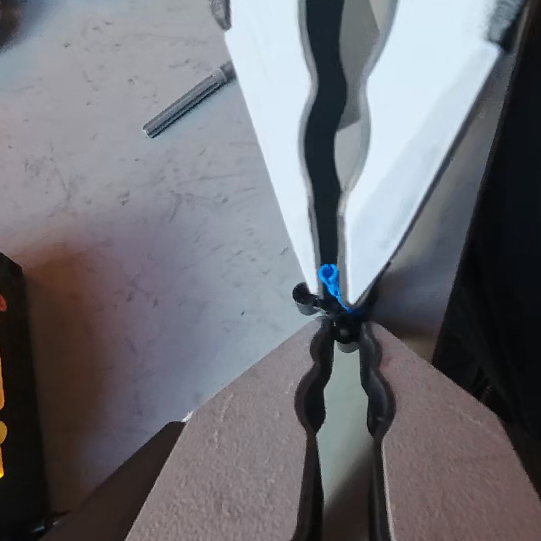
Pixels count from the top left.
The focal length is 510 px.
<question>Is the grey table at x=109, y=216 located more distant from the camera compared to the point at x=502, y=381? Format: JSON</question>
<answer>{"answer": false}</answer>
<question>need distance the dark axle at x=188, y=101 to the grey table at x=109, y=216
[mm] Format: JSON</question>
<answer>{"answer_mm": 52}</answer>
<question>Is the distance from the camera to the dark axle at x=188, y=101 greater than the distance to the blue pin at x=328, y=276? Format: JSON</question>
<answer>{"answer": true}</answer>
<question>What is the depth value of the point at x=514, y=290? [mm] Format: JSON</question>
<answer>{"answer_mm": 237}</answer>
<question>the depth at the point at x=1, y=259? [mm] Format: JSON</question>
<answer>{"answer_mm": 185}</answer>
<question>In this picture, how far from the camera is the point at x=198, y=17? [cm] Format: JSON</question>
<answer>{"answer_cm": 23.8}</answer>
